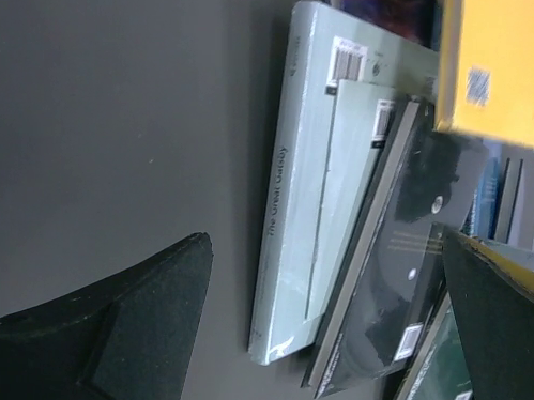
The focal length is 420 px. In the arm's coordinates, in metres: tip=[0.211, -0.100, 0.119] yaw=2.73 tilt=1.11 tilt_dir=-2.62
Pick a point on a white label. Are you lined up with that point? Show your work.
White label: pixel (407, 347)
Spot straight below the gripper: (167, 215)
Offset right in the picture ≈ 0.211 m
Offset up in the picture ≈ -0.139 m
Picture right, in the arm's axes = (cos(yaw), sin(yaw)) = (cos(2.73), sin(2.73)) = (-0.916, 0.400)
Picture up, in the arm's axes = (-sin(yaw), cos(yaw)) = (-0.400, -0.916)
Move = offset right * picture right + offset up * picture up = 0.211 * (-0.916, 0.400) + (-0.139) * (-0.400, -0.916) = (-0.138, 0.212) m
New position = tip + move = (0.211, -0.100) + (-0.138, 0.212) = (0.073, 0.112) m
Distance to move = sqrt((-0.138)^2 + 0.212^2) = 0.253 m
Lined up (within 0.02 m)? 0.253 >= 0.02, so no
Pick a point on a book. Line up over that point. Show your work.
Book: pixel (333, 47)
Spot straight below the gripper: (167, 215)
Offset right in the picture ≈ 0.073 m
Offset up in the picture ≈ 0.093 m
Picture right, in the arm's axes = (cos(yaw), sin(yaw)) = (cos(2.73), sin(2.73)) = (-0.916, 0.400)
Picture up, in the arm's axes = (-sin(yaw), cos(yaw)) = (-0.400, -0.916)
Move = offset right * picture right + offset up * picture up = 0.073 * (-0.916, 0.400) + 0.093 * (-0.400, -0.916) = (-0.104, -0.056) m
New position = tip + move = (0.211, -0.100) + (-0.104, -0.056) = (0.107, -0.156) m
Distance to move = sqrt((-0.104)^2 + (-0.056)^2) = 0.118 m
Lined up to begin with (within 0.02 m)? 0.118 >= 0.02, so no
